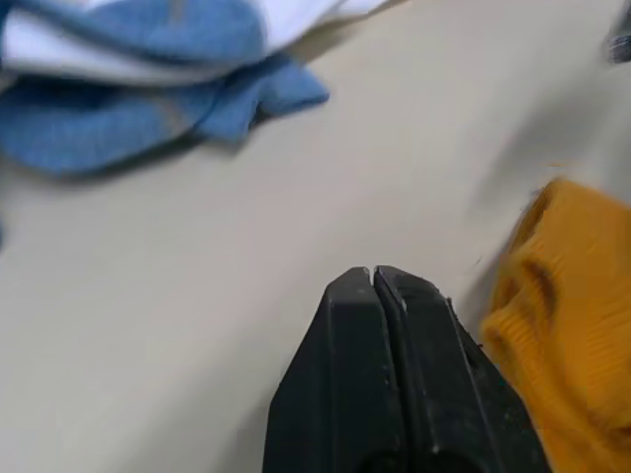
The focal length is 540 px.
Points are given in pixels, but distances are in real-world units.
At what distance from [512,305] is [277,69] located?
14.4cm

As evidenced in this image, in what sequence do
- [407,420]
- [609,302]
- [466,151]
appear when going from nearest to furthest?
[407,420] → [609,302] → [466,151]

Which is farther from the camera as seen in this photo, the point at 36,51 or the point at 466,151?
the point at 466,151

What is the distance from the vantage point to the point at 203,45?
0.593 ft

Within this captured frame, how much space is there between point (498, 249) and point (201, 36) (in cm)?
12.5

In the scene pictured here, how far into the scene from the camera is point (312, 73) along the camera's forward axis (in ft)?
0.836

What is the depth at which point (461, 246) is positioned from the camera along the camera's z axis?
18.4 cm

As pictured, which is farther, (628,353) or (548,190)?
(548,190)

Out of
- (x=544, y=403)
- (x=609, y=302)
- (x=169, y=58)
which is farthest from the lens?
(x=169, y=58)

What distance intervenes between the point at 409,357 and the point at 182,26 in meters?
0.161

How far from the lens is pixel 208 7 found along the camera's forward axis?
198mm

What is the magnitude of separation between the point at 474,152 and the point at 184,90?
116mm

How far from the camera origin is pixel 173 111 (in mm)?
189

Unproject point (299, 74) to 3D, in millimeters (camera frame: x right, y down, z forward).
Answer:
(-7, -70, 234)

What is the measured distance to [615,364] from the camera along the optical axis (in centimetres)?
12.4

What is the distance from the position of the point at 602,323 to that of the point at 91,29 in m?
0.166

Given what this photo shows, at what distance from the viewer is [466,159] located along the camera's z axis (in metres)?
0.217

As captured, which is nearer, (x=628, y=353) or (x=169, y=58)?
(x=628, y=353)

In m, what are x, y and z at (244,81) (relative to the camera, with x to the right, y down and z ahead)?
(-0.028, -0.062, 0.214)

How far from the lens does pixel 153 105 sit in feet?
0.604

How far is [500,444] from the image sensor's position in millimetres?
59

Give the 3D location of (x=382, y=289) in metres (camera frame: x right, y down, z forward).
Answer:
(0.010, 0.008, 0.082)

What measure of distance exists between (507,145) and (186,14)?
137 millimetres
